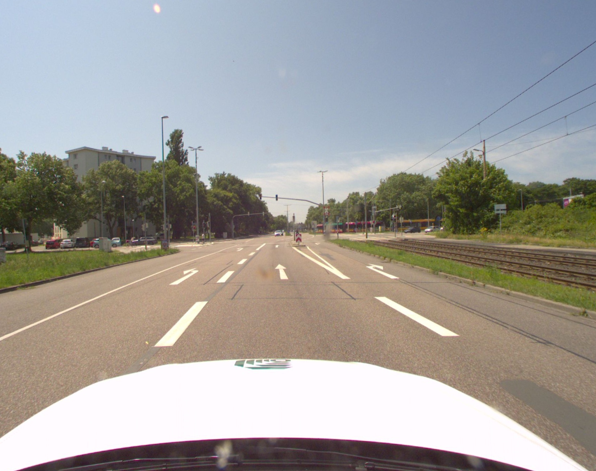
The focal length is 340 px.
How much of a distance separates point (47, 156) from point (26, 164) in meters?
2.66

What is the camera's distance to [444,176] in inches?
1749

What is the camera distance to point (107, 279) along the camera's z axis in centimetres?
1248

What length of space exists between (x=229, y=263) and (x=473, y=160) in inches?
1521

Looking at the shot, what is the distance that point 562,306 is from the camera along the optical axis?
719 cm

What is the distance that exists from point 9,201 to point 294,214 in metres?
31.7

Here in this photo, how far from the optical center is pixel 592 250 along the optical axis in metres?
21.7

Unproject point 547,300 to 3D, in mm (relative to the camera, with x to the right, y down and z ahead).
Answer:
(4895, 1276, 7550)

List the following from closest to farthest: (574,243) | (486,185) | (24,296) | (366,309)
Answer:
(366,309)
(24,296)
(574,243)
(486,185)

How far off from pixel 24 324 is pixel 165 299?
2809 millimetres

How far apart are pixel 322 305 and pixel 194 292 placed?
3669 millimetres

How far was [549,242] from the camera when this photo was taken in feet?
97.5

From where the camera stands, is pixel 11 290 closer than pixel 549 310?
No

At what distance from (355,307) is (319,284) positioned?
2.90 meters

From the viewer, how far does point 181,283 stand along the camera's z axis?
34.5ft

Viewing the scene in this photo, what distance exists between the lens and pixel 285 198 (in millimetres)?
48897

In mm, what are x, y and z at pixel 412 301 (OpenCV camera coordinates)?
(2358, 1386, 7707)

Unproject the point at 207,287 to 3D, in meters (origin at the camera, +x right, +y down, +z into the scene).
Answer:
(-2.62, 1.46, 9.57)

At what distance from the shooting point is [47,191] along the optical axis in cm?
3509

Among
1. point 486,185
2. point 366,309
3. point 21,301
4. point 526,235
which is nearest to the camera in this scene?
point 366,309

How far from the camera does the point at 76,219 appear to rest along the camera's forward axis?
3612 cm

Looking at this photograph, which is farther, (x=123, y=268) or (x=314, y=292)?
(x=123, y=268)
